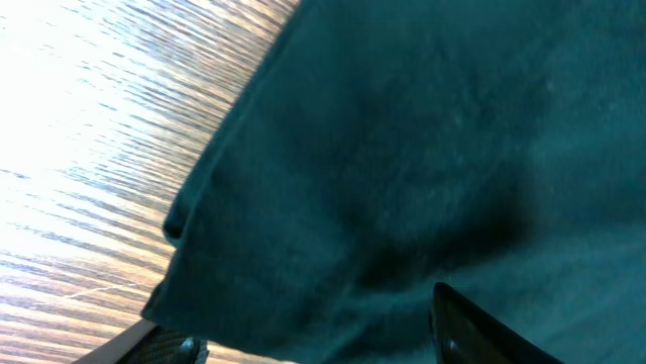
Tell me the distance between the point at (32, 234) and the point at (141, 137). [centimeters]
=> Approximately 4.5 cm.
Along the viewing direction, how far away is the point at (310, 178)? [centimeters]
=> About 9.0 cm from the camera.
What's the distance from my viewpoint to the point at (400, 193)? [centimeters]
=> The point at (400, 193) sits about 9.9 cm away.
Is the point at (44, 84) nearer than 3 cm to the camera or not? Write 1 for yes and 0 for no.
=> 0
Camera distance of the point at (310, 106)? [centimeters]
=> I'd estimate 8.2 cm.
